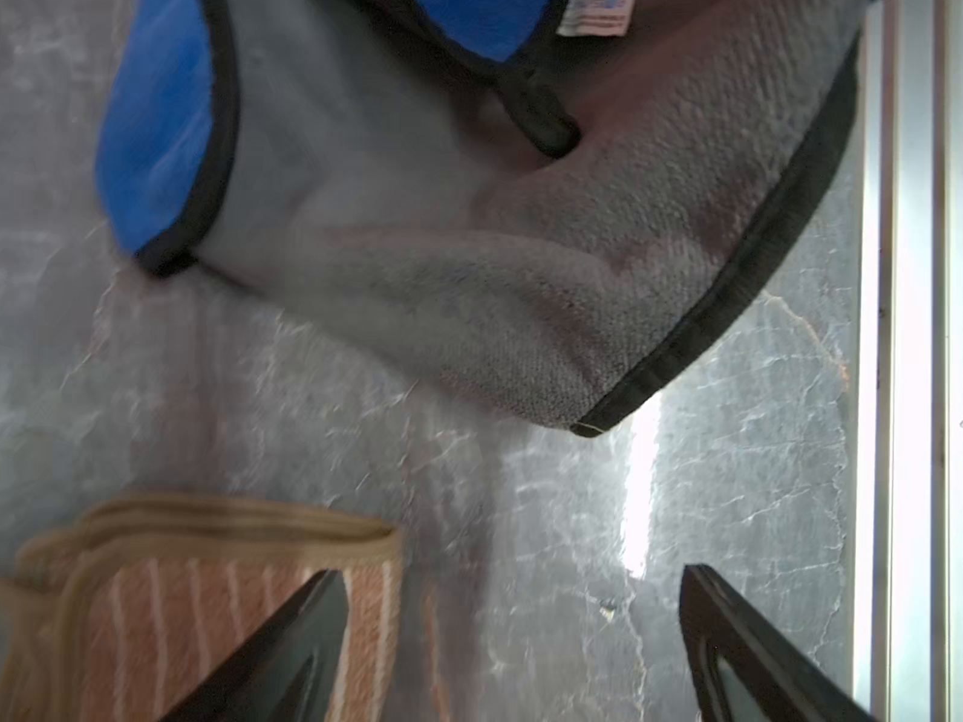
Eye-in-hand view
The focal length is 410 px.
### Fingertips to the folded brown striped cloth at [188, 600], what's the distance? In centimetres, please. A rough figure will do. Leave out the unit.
13

